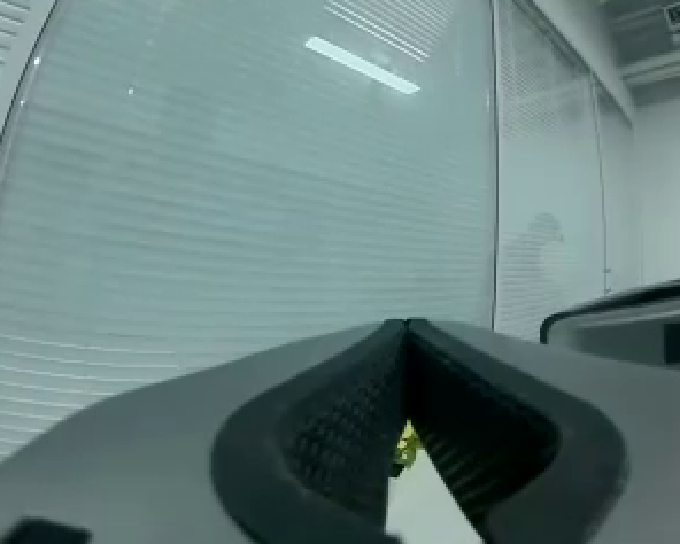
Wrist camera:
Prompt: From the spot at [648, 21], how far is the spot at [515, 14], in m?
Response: ~1.776 m

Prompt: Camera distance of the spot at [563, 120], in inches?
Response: ~45.6 in

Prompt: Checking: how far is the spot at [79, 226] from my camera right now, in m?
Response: ~0.439 m

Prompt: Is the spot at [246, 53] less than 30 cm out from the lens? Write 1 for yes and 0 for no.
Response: 0

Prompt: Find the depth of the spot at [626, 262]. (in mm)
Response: ~1644 mm

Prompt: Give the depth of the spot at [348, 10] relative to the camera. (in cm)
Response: ~60.6 cm

